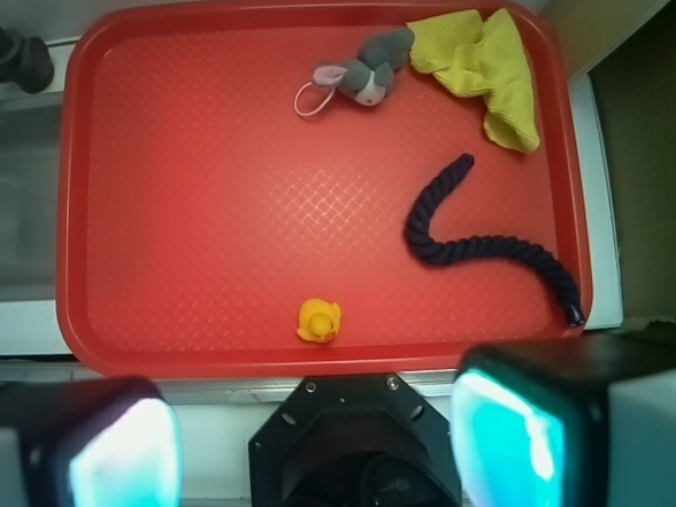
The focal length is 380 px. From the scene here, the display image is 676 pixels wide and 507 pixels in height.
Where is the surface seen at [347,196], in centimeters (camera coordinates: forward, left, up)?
(30.3, -0.8, 4.6)

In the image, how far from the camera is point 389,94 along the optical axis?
316 mm

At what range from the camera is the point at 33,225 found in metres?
0.297

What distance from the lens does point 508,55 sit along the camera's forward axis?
0.306m

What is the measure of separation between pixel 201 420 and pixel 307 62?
0.993 ft

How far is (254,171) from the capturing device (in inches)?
11.84

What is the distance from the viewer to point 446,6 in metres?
0.309

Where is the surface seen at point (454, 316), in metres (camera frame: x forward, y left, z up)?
(0.296, -0.091, -0.049)

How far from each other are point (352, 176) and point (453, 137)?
0.091 meters

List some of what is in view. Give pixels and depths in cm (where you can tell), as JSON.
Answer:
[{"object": "blue rope", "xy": [476, 242]}, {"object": "red textured plastic tray", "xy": [200, 216], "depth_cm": 29.3}]

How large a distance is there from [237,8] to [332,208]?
0.591ft

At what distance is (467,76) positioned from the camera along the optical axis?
311 millimetres

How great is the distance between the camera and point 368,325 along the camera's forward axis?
0.953 ft

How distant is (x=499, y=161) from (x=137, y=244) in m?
0.300

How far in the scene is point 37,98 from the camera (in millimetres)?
308
